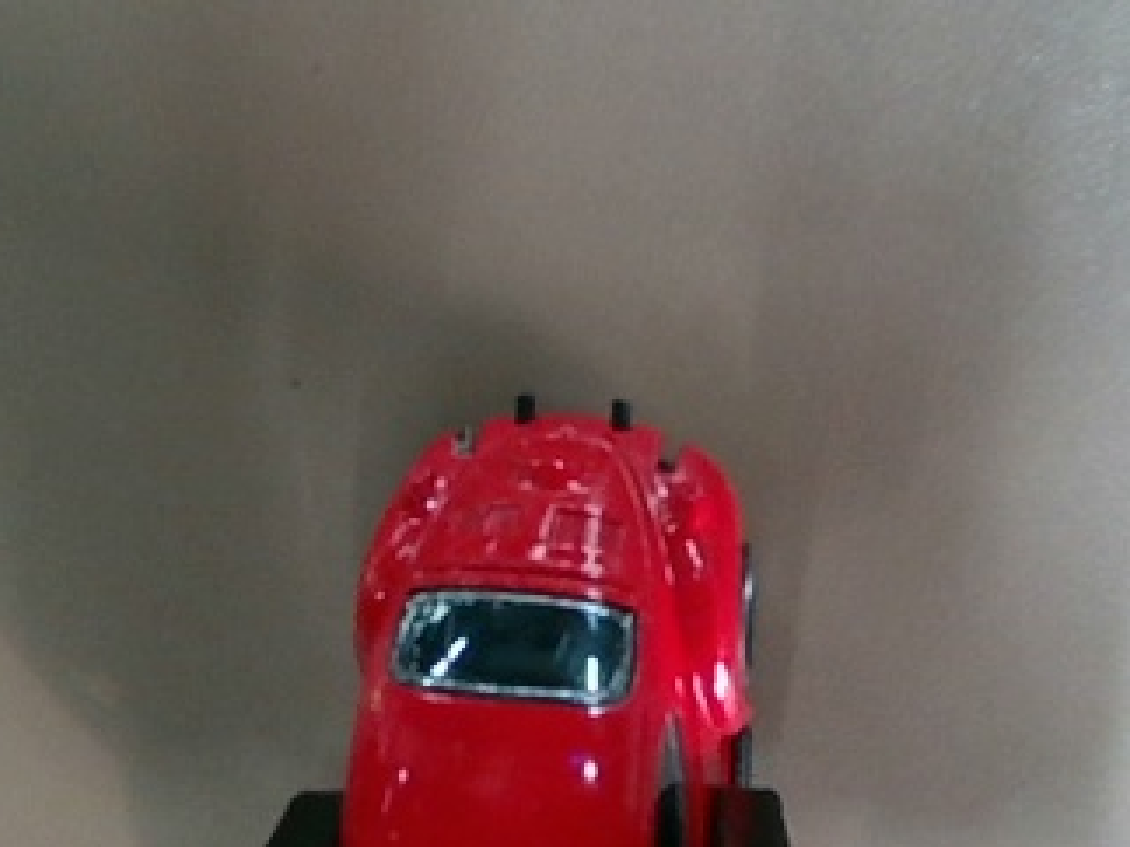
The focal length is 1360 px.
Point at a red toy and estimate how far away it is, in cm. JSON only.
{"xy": [554, 600], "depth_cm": 13.3}
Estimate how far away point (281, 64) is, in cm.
16.7
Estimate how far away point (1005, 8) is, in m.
0.152
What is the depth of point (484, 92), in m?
0.164
